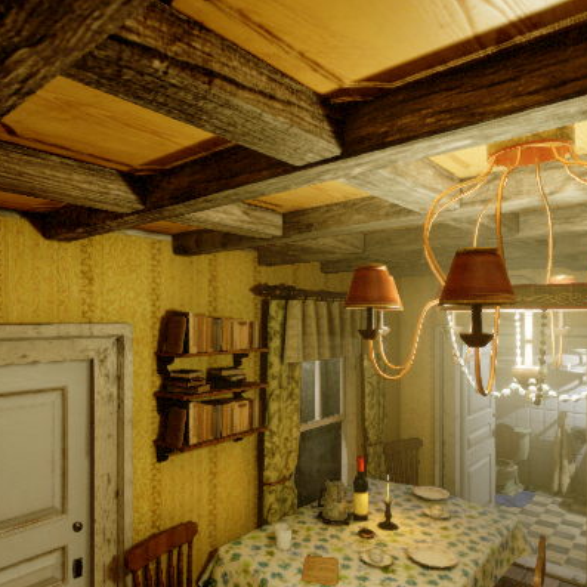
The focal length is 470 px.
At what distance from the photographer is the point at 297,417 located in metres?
3.71

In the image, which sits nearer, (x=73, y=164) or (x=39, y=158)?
(x=39, y=158)

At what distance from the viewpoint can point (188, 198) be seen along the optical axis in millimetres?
1623

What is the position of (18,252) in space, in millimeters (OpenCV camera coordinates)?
(-1368, -203, 2184)

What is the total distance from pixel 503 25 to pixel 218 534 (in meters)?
3.26

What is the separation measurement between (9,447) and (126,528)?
33.2 inches

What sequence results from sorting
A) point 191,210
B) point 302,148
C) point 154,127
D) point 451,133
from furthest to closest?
point 191,210 → point 154,127 → point 302,148 → point 451,133

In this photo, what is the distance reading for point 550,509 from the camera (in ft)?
20.7

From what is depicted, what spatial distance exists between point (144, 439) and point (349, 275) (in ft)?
8.76

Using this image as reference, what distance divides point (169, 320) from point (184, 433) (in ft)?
2.28

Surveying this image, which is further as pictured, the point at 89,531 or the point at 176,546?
the point at 176,546

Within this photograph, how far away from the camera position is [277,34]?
0.92 metres

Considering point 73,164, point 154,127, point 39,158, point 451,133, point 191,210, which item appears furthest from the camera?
point 191,210

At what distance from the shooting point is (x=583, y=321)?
4.62 m

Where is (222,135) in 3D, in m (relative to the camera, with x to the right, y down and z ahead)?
(-0.17, -0.36, 1.09)

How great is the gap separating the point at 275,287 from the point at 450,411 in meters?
2.78

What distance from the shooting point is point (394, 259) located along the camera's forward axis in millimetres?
3554

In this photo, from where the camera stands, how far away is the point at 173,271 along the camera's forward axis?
117 inches

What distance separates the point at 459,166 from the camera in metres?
1.79

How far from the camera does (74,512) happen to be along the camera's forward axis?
7.88ft

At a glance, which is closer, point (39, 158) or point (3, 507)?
point (39, 158)

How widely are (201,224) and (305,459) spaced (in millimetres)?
2766

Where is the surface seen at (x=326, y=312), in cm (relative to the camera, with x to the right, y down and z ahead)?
(24, 17, 398)
